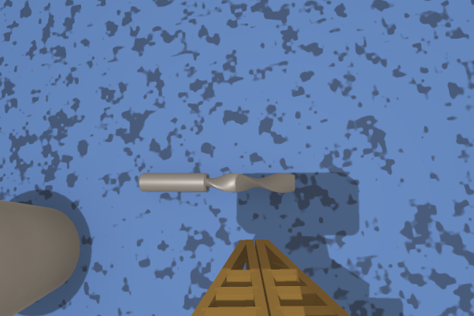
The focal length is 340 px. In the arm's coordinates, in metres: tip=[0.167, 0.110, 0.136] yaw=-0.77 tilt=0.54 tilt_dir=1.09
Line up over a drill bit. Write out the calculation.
Drill bit: pixel (219, 182)
Spot straight below the gripper: (265, 226)
Gap right in the picture ≈ -0.024 m
Gap up in the picture ≈ 0.024 m
Picture right, in the arm's axes = (cos(yaw), sin(yaw)) = (cos(-0.77), sin(-0.77)) = (0.718, -0.696)
Picture up, in the arm's axes = (-sin(yaw), cos(yaw)) = (0.696, 0.718)
Move = gap right × picture right + gap up × picture up = -0.024 × (0.718, -0.696) + 0.024 × (0.696, 0.718) = (-0.001, 0.034) m
New position = tip + move = (0.167, 0.110) + (-0.001, 0.034) = (0.166, 0.144) m
Distance to move = √((-0.001)² + 0.034²) = 0.034 m
Already lined up (within 0.02 m)? 0.034 ≥ 0.02, so no
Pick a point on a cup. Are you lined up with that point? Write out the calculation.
Cup: pixel (16, 258)
Spot straight below the gripper: (265, 226)
Gap right in the picture ≈ -0.104 m
Gap up in the picture ≈ -0.009 m
Picture right, in the arm's axes = (cos(yaw), sin(yaw)) = (cos(-0.77), sin(-0.77)) = (0.718, -0.696)
Picture up, in the arm's axes = (-sin(yaw), cos(yaw)) = (0.696, 0.718)
Move = gap right × picture right + gap up × picture up = -0.104 × (0.718, -0.696) + (-0.009) × (0.696, 0.718) = (-0.081, 0.066) m
New position = tip + move = (0.167, 0.110) + (-0.081, 0.066) = (0.086, 0.176) m
Distance to move = √((-0.081)² + 0.066²) = 0.104 m
Lined up (within 0.02 m)? 0.104 ≥ 0.02, so no
